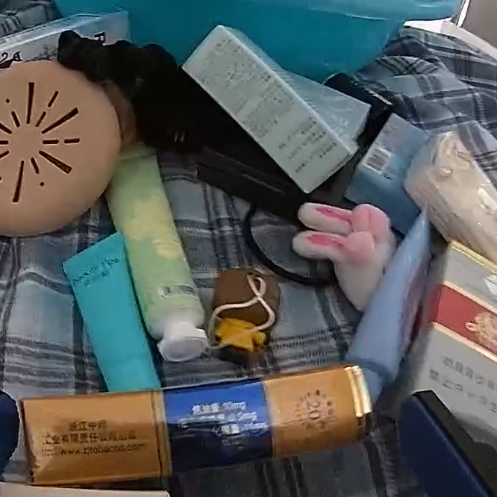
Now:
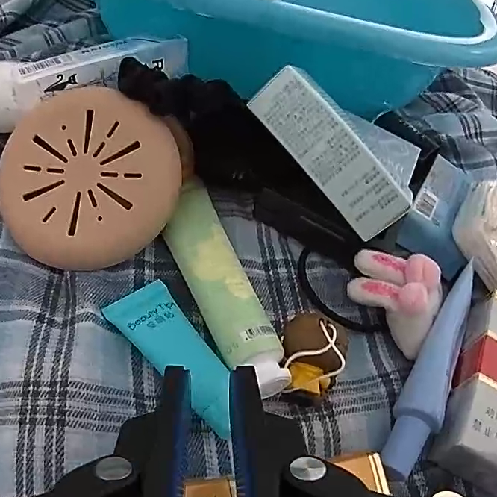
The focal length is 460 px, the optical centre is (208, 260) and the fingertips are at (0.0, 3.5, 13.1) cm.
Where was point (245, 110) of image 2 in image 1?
[180, 72]
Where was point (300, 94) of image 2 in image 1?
[232, 51]
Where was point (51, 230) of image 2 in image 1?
out of view
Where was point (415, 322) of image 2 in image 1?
[362, 272]
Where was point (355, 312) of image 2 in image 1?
[303, 266]
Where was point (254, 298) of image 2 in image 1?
[180, 257]
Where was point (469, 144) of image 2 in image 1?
[427, 104]
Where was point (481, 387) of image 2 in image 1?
[437, 337]
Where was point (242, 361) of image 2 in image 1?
[156, 318]
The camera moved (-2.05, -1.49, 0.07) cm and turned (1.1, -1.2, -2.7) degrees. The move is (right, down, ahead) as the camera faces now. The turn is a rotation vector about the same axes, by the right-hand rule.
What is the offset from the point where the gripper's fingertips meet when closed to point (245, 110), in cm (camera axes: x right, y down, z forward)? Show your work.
Same point in image 1: (180, 72)
Lens distortion: noticeable, but triangulation still works here
With the camera's turn undone = (180, 72) rotated by (-1.1, 1.2, 2.7) degrees = (198, 82)
Disparity in x = 198 - 245 = -47 px
Pixels from centre = 198 - 208 = -10 px
Depth = (focal length × move right - pixels from centre × move ahead) / disparity = (460 × (-2.05) - (-10) × 0.07) / (-47) = (-943 - (-0.7)) / (-47) = -942.3 / (-47) = 20.0 cm
Right of the camera ≈ 1.7 cm
Down from the camera ≈ -6.8 cm
From the fingertips = (right, down, depth) - fingertips = (1.7, -6.8, 20.0) - (0.0, 3.5, 13.1) = (1.7, -10.3, 6.9) cm
Would closing now pinch that exact spot? no
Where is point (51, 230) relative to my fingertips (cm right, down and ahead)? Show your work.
Same point in image 1: out of view, so can't triangulate
Depth by eye ≈ 18.3 cm
Right of the camera ≈ -6.5 cm
Down from the camera ≈ -1.3 cm
From the fingertips = (right, down, depth) - fingertips = (-6.5, -1.3, 18.3) - (0.0, 3.5, 13.1) = (-6.5, -4.8, 5.2) cm
Would closing now pinch that exact spot? no
